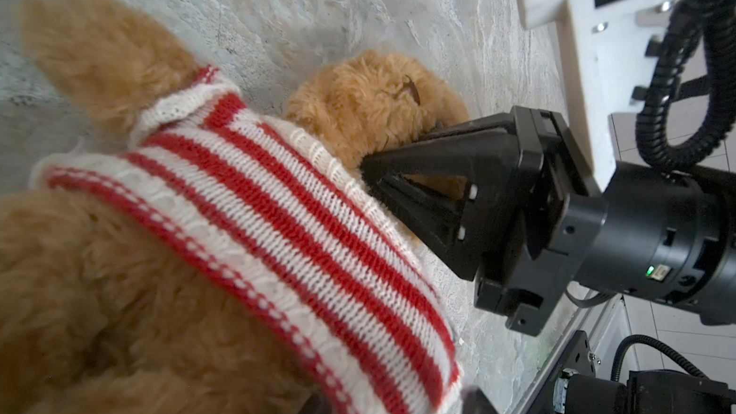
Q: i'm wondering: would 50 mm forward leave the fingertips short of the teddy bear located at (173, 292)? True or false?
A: false
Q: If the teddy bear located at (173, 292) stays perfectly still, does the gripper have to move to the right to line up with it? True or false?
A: false
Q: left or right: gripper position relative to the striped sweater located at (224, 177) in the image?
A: right
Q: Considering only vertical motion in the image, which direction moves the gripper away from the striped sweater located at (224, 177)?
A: down
